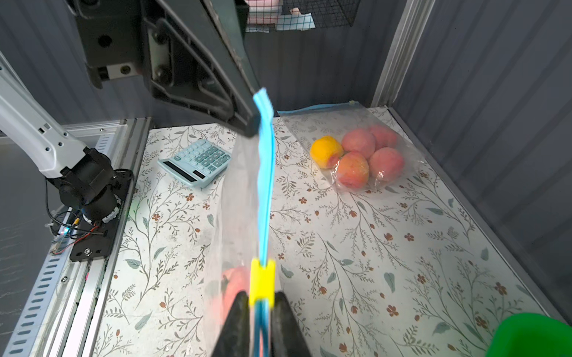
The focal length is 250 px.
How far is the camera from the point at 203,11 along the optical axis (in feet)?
0.337

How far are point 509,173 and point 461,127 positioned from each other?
5.08 inches

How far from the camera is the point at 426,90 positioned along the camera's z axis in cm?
67.1

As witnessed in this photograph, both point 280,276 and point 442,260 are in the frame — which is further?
point 442,260

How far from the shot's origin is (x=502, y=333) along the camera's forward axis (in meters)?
0.336

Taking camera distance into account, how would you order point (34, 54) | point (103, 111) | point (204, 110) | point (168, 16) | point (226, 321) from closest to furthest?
1. point (226, 321)
2. point (168, 16)
3. point (204, 110)
4. point (34, 54)
5. point (103, 111)

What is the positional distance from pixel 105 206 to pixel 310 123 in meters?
0.535

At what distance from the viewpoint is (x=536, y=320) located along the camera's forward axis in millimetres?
344

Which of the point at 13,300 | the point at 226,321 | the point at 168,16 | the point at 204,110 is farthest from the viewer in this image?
the point at 13,300

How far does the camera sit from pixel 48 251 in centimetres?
44.4

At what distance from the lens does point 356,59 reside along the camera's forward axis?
721 millimetres

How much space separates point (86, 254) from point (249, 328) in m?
0.511

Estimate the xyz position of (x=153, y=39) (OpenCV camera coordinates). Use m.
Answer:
(-0.063, -0.062, 0.110)

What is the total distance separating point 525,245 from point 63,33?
1.024m

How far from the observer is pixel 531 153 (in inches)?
18.32

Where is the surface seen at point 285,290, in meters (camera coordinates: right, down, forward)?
(-0.004, 0.177, 0.438)

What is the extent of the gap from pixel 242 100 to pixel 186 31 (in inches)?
1.43

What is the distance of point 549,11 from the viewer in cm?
41.3

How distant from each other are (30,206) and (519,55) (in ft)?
3.248

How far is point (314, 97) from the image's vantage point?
0.781 metres

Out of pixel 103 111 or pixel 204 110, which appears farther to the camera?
pixel 103 111

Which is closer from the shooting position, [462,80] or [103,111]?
[462,80]

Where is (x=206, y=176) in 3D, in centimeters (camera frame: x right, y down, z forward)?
(-18.3, -0.5, 55.5)
